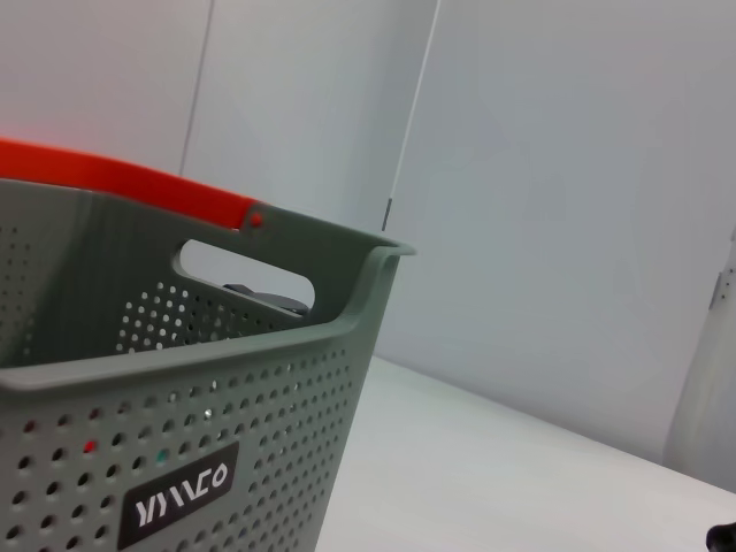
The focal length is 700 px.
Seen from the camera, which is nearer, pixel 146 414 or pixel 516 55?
pixel 146 414

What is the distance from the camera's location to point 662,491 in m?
0.672

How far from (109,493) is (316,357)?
0.112 m

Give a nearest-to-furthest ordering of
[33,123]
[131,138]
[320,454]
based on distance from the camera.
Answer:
[320,454]
[33,123]
[131,138]

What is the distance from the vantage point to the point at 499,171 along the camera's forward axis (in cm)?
84.2

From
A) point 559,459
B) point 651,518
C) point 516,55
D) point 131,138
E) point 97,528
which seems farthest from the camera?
point 516,55

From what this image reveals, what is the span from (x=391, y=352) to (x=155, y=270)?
1.583ft

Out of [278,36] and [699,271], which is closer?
[278,36]

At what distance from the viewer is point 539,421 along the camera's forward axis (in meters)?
0.806

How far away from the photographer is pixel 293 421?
30.6cm

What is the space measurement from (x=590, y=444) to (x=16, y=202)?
2.003 feet

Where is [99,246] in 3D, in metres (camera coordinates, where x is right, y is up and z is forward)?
(-0.177, 0.023, 0.479)

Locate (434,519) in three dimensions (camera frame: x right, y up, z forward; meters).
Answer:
(0.052, -0.169, 0.497)

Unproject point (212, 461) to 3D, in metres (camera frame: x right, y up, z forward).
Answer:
(-0.054, -0.066, 0.256)

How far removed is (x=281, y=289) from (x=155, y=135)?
246mm

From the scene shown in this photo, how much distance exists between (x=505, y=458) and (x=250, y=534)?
1.319ft

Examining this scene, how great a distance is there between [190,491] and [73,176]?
0.936 ft

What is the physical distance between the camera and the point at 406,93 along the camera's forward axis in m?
0.865

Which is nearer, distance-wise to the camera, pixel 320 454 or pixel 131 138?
pixel 320 454

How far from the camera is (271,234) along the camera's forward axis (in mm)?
443

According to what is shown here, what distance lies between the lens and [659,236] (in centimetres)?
77.7

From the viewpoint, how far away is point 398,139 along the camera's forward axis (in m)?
0.879

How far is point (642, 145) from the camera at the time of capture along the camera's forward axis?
2.552 feet
